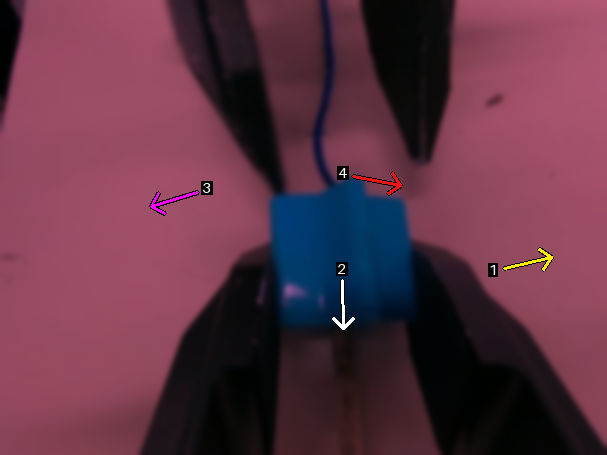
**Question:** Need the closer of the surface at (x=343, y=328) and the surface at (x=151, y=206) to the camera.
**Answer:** the surface at (x=343, y=328)

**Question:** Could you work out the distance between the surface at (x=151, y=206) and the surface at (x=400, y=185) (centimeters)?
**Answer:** about 7.6cm

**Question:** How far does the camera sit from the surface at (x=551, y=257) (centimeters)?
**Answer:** about 10.5cm

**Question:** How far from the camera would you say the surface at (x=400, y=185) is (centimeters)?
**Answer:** about 11.2cm

